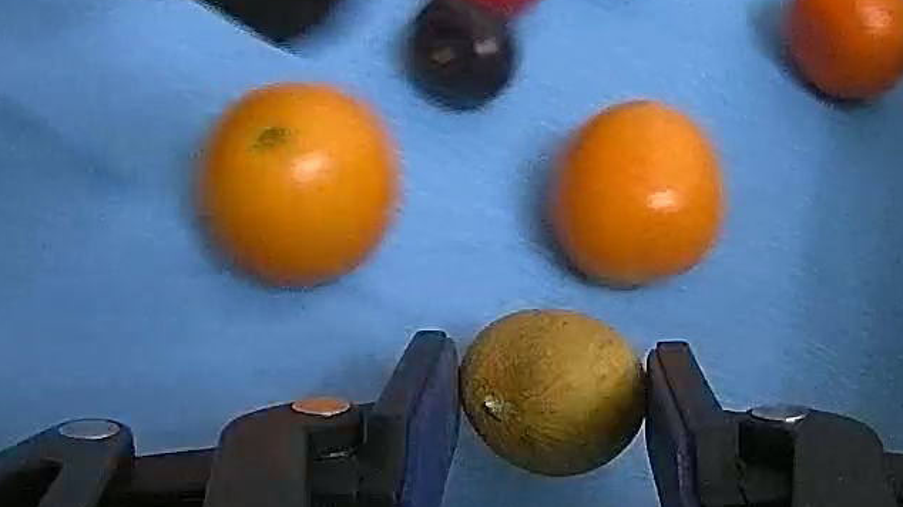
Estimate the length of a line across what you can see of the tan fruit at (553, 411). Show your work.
Physical size ≈ 2.3 cm
Endpoints: (553, 311), (553, 477)
Size in the image = 477 - 311 = 166 px
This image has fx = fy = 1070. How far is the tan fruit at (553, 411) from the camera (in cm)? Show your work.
Distance = focal length × physical size / size in the image = 1070 × 2.3 / 166 = 14.8 cm
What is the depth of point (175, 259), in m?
0.20
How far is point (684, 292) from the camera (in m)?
0.23
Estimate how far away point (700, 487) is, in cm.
10.0
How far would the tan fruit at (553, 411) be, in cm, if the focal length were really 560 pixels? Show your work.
Distance = focal length × physical size / size in the image = 560 × 2.3 / 166 = 7.8 cm
